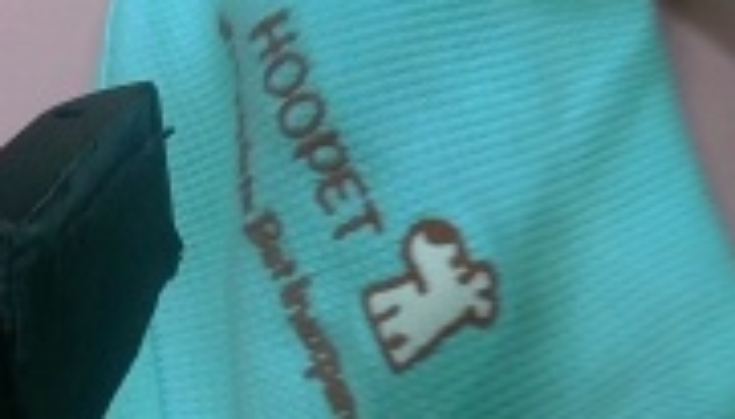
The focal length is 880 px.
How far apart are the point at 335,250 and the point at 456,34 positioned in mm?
44

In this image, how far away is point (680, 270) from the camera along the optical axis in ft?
0.539

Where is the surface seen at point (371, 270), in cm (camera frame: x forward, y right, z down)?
(15.5, 0.1, 1.0)

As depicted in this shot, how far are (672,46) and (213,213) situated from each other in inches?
4.15

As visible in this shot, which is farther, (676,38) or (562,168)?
(676,38)

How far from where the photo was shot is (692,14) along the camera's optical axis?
0.187 meters

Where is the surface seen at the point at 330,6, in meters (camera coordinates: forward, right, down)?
(0.157, -0.006, -0.037)

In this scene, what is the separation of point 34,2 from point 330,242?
4.38 inches

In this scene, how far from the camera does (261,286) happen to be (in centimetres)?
16.5

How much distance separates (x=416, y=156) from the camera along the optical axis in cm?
15.4

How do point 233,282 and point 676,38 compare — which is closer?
point 233,282

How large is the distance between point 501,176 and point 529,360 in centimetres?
3.2

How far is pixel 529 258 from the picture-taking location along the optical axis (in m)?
0.155

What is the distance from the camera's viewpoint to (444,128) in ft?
0.508

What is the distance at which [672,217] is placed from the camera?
167 mm

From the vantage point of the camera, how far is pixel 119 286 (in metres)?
0.090

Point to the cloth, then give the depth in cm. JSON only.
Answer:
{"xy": [452, 250], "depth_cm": 15.2}
